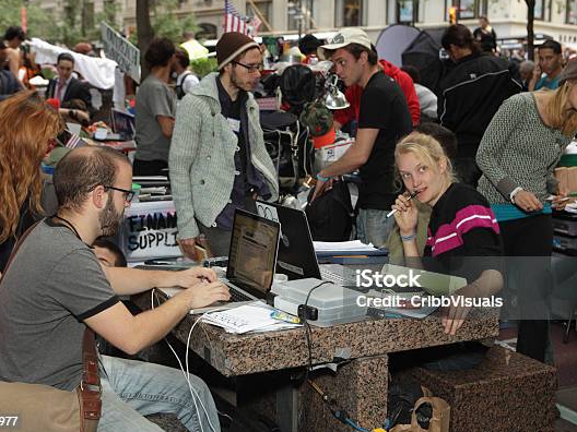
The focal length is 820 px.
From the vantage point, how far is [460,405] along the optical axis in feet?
10.9

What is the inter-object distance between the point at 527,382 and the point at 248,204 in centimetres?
182

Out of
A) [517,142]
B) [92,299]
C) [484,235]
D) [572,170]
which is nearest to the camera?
[92,299]

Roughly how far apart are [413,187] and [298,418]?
1.13 m

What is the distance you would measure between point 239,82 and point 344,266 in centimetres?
138

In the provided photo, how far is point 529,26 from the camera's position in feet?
51.3

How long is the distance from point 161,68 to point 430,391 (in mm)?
4482

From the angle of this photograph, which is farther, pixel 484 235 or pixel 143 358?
pixel 143 358

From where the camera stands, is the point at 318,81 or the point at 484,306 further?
the point at 318,81

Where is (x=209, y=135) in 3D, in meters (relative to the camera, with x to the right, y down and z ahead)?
(-0.43, -0.44, 4.49)

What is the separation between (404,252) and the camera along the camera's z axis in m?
3.65

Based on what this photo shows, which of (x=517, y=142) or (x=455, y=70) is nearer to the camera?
(x=517, y=142)

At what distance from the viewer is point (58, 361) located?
2.85m

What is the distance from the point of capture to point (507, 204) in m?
4.59

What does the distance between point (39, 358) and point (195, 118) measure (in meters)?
1.94

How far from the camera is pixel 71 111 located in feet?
30.7

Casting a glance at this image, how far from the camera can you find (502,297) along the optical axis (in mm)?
3411

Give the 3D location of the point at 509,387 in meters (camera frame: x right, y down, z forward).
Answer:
(0.92, 0.71, 3.42)

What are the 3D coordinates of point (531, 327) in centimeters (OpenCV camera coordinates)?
(134, 62, 455)

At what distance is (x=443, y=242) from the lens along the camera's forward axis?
347 cm

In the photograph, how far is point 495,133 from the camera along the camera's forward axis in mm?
4542

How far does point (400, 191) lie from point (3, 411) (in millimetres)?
2865

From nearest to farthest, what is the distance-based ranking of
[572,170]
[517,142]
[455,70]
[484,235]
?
1. [484,235]
2. [517,142]
3. [572,170]
4. [455,70]
